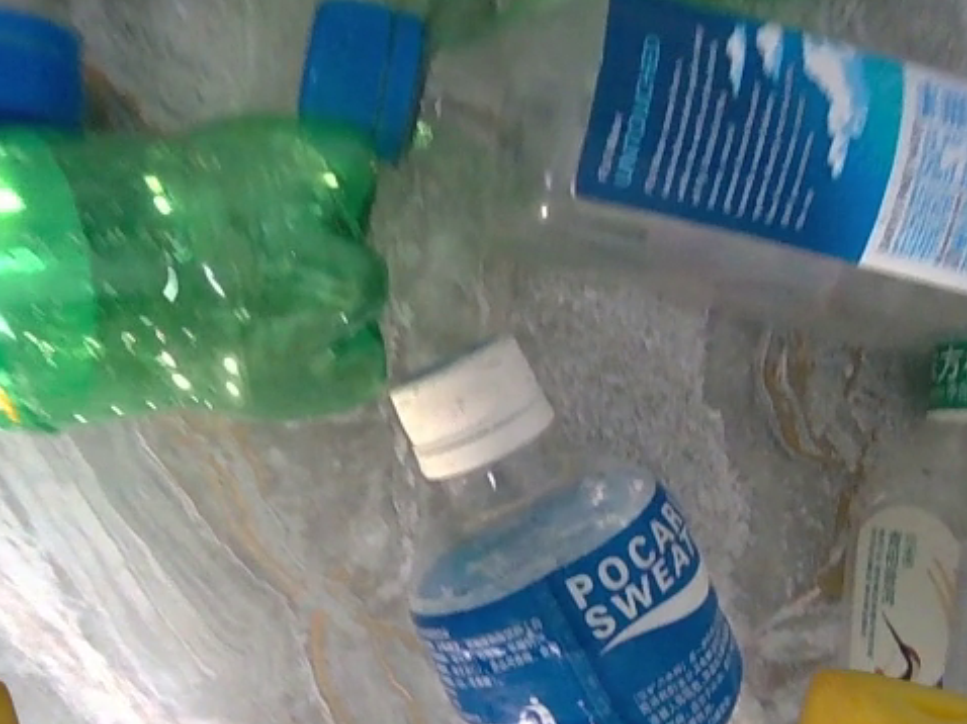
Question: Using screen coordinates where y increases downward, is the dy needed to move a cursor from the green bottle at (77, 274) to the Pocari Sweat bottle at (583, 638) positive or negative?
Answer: positive

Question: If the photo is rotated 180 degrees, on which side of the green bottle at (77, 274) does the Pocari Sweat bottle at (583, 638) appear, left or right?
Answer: left

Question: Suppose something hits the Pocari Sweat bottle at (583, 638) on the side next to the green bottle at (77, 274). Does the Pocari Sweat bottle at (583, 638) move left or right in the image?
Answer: right

